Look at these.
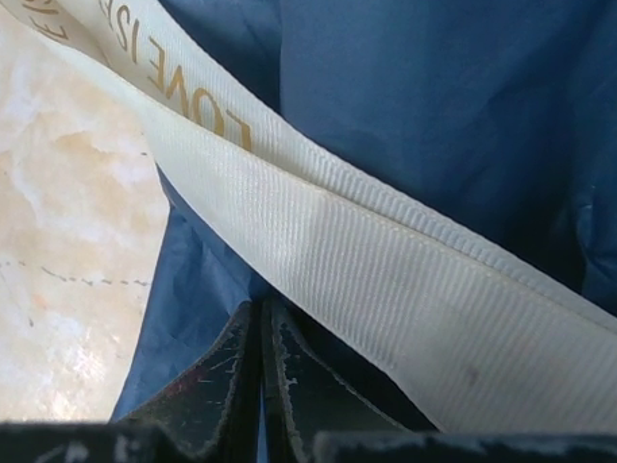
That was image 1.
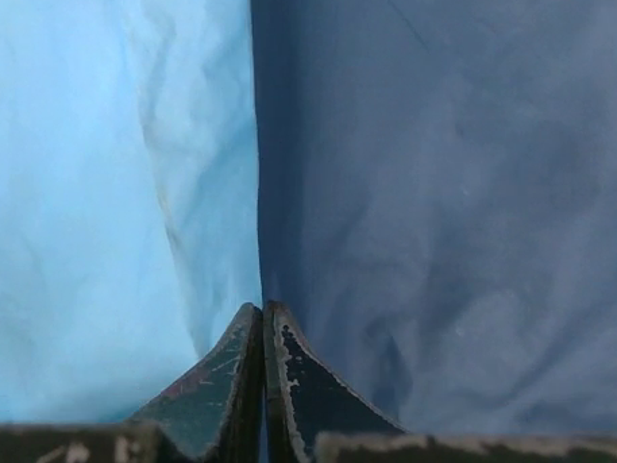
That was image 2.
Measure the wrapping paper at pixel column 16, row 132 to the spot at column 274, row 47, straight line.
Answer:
roughly 9.6cm
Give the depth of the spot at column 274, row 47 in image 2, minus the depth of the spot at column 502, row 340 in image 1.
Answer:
7.9cm
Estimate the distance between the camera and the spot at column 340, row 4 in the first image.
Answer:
roughly 10.8cm
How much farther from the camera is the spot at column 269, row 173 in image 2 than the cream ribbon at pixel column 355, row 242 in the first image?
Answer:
7.9cm
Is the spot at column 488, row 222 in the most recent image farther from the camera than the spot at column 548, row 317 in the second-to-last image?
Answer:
yes
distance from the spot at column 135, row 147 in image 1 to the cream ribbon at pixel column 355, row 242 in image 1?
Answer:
roughly 7.7cm
